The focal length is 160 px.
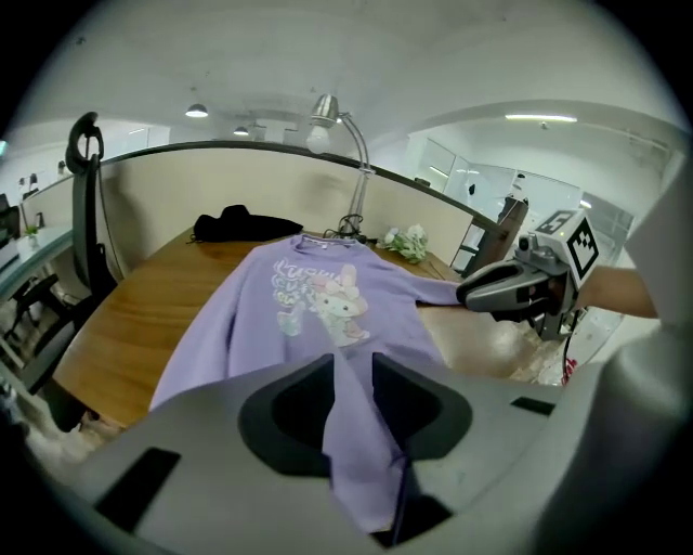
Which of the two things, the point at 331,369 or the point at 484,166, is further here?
the point at 484,166

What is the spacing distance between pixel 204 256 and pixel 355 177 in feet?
1.673

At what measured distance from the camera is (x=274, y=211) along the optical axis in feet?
1.678

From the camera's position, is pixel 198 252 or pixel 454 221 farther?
pixel 454 221

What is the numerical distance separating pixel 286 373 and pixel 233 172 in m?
0.616

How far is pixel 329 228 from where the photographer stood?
59.0 centimetres

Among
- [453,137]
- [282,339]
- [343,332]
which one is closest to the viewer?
[282,339]

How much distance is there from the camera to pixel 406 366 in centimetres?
7.6

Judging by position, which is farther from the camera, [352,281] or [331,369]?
[352,281]

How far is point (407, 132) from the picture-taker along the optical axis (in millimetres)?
2400

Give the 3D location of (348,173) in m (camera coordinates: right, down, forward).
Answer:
(-0.007, -0.345, 0.504)

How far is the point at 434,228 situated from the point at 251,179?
0.760 metres

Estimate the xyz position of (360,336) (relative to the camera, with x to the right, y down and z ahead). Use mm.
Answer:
(15, 91, 232)

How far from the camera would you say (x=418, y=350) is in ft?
0.725

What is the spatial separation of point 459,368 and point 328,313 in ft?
0.786

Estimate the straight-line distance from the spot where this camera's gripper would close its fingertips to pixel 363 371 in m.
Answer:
0.094

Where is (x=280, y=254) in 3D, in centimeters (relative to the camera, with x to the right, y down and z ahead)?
(-14.7, -4.5, 32.9)

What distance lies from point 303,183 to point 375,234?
32.8 centimetres

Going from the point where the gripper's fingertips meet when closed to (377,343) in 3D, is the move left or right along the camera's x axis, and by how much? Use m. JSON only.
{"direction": "right", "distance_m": 0.031}

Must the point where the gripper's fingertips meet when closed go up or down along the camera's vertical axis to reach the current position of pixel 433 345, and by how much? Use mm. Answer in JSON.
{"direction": "down", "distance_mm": 60}

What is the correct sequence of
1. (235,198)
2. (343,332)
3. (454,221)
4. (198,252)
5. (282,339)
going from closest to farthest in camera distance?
(282,339), (343,332), (198,252), (235,198), (454,221)

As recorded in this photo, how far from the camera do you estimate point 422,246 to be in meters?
0.582

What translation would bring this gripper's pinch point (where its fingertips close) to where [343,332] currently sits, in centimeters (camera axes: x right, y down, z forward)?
(-1.7, 3.1, 12.4)

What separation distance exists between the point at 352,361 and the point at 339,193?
1.716 ft

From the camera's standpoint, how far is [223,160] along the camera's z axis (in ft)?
1.246

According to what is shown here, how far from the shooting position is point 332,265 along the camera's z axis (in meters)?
0.377

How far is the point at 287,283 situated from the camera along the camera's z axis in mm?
272
